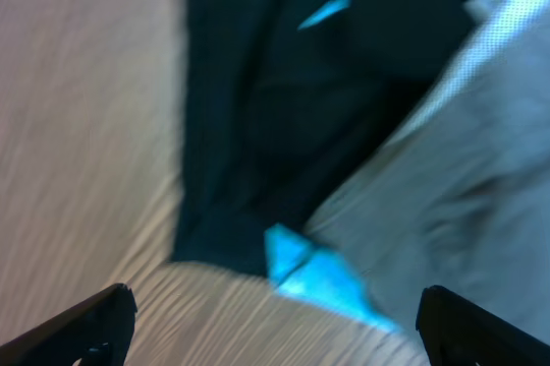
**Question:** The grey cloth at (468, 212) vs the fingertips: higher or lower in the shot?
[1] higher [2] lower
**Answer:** 1

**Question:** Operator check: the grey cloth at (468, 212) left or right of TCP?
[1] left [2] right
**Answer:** 2

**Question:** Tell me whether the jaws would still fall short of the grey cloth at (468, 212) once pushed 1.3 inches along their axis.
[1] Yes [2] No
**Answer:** 1

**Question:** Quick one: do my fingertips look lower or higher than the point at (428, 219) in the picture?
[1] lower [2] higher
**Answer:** 1

